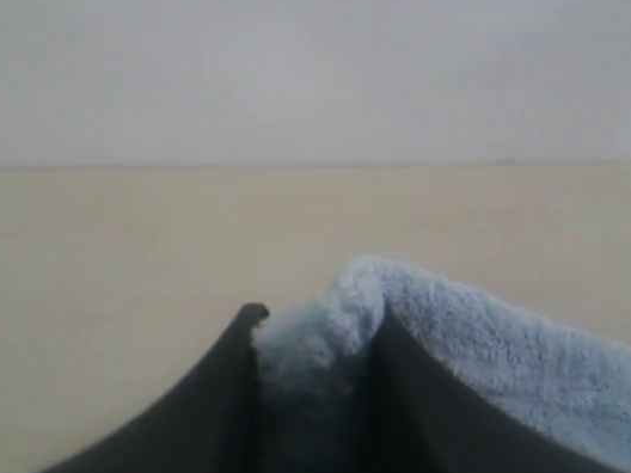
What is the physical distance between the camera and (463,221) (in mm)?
591

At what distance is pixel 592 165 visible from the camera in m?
0.69

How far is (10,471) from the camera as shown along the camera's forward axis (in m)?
0.37

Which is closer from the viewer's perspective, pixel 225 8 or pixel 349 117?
pixel 225 8

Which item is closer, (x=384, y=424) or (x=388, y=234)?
(x=384, y=424)

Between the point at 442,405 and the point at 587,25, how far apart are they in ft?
1.97

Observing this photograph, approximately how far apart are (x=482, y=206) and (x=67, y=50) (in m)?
0.43

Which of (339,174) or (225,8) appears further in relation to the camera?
(339,174)

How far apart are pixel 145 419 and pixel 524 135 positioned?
65.4 centimetres

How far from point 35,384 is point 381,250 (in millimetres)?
302

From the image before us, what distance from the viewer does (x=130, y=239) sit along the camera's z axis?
1.744 ft

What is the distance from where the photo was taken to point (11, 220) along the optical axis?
1.772ft

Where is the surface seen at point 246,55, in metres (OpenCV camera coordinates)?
(-0.065, -0.170, 0.548)

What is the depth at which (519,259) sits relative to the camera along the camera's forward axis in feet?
1.81

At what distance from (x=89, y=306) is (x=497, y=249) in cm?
36.6

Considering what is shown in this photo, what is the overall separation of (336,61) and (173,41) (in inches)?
6.02

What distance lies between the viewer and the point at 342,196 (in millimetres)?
607

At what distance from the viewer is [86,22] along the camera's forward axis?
0.51 m

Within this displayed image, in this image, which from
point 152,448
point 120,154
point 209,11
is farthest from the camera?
point 120,154

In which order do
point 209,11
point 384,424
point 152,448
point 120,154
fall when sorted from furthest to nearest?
point 120,154 → point 209,11 → point 384,424 → point 152,448

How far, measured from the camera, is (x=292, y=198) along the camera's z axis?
0.60 meters

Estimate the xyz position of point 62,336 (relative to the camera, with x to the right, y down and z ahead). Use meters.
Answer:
(-0.190, 0.075, 0.447)

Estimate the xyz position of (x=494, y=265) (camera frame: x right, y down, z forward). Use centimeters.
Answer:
(16.4, 2.7, 54.3)
